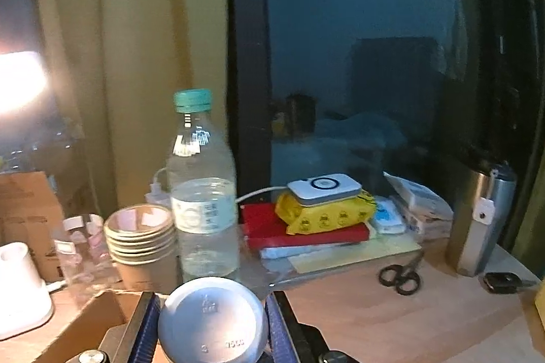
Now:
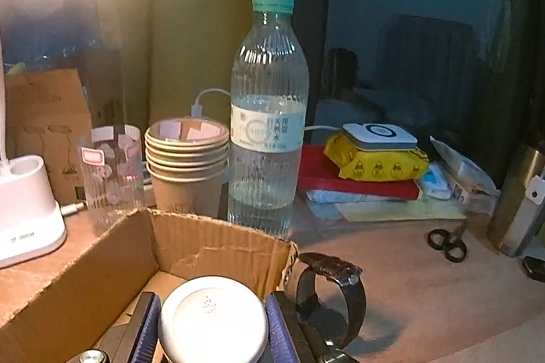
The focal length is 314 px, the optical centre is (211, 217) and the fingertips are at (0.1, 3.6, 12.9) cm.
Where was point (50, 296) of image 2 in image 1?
[46, 361]
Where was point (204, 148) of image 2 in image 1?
[154, 235]
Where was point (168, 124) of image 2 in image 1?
[125, 213]
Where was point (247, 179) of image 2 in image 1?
[193, 255]
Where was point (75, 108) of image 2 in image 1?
[47, 202]
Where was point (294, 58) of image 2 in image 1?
[215, 149]
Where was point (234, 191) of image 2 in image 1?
[184, 265]
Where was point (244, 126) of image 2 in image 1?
[181, 215]
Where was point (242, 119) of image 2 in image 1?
[179, 209]
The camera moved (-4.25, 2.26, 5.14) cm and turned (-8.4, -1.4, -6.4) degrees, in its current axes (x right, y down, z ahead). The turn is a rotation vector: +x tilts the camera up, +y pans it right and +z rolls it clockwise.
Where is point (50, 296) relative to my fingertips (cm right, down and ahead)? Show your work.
Same point in image 1: (46, 361)
Lens distortion: too large to triangulate
Depth by eye ≈ 17.1 cm
Right of the camera ≈ -9.9 cm
Down from the camera ≈ 4.9 cm
Offset = (right, down, depth) - fingertips = (-9.9, 4.9, 17.1) - (0.1, 3.6, 12.9) = (-10.0, 1.3, 4.2) cm
Between the fingers? no
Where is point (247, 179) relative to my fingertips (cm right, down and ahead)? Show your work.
Same point in image 1: (193, 255)
Lens distortion: small
Without the rotation = (193, 255) rotated by (8.4, 1.4, 6.4) degrees = (199, 207)
Parallax in x = 199 - 247 = -48 px
Pixels from centre = 199 - 211 = -12 px
Depth = (focal length * move right - pixels from centre * move ahead) / parallax = (314 * (-4.25) - (-12) * 5.14) / (-48) = (-1334.5 - (-61.68)) / (-48) = -1272.82 / (-48) = 26.5 cm
Right of the camera = (x - centre x) * depth / focal length = (247 - 211) * 26.5 / 314 = 3.0 cm
Down from the camera = (y - centre y) * depth / focal length = (179 - 217) * 26.5 / 314 = -3.2 cm
Offset = (right, down, depth) - fingertips = (3.0, -3.2, 26.5) - (0.1, 3.6, 12.9) = (2.9, -6.8, 13.6) cm
Between the fingers? no
